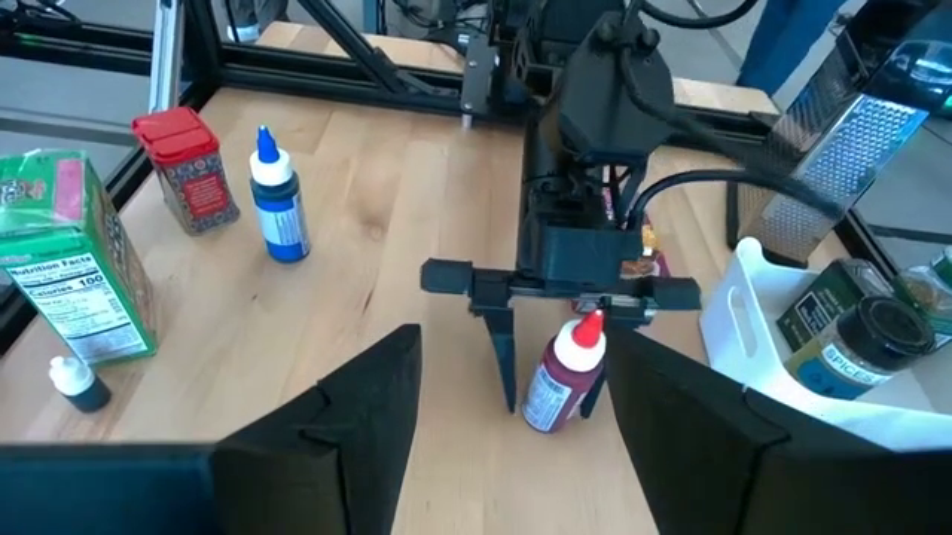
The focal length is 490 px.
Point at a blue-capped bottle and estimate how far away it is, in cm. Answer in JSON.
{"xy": [278, 201], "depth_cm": 35.6}
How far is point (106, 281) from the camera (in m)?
0.278
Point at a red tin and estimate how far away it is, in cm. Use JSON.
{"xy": [186, 171], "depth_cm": 37.0}
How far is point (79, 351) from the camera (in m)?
0.304
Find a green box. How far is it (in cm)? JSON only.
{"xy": [67, 259], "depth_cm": 25.7}
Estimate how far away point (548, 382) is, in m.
0.291
